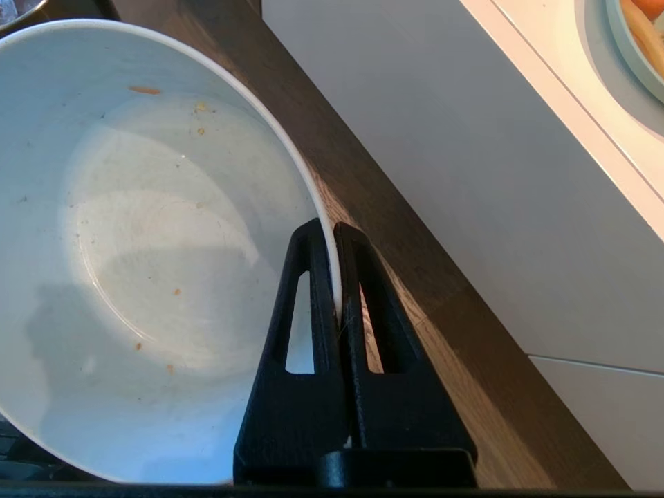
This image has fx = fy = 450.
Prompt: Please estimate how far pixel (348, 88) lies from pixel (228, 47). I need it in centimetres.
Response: 30.7

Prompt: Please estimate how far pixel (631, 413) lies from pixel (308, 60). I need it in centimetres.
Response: 54.2

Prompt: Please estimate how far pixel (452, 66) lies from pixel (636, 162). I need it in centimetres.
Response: 14.7

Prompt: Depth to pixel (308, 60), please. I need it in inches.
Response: 23.1

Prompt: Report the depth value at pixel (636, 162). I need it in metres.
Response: 0.311

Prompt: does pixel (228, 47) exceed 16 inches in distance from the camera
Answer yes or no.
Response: Yes

